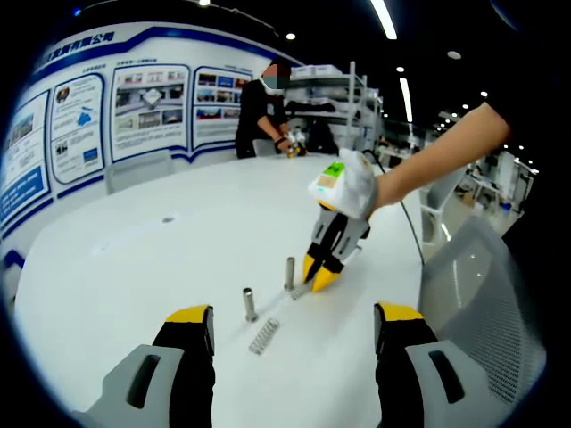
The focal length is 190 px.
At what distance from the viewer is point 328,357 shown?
18.3 cm

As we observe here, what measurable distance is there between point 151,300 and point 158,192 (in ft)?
1.995

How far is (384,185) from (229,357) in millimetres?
303

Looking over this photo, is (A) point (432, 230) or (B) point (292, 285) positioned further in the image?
(A) point (432, 230)

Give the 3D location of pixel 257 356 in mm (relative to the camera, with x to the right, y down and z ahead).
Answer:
(-39, 165, 181)

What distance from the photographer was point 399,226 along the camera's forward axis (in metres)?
0.495

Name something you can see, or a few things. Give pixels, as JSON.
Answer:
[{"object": "grey mesh chair", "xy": [487, 298]}]

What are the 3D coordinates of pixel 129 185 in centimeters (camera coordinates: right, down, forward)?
(-86.0, -17.5, 73.2)

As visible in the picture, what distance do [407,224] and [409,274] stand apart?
0.826 feet

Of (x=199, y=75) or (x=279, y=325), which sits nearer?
(x=279, y=325)

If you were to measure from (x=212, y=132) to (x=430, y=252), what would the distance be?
2.586 meters

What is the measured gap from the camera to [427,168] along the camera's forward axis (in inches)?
8.43

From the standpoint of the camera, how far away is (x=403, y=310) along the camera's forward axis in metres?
0.083

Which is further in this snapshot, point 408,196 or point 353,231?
point 408,196

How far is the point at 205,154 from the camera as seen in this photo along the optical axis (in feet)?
7.177

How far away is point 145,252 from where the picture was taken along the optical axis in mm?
321

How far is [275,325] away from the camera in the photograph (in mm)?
223

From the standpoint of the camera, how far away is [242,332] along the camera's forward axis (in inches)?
8.24
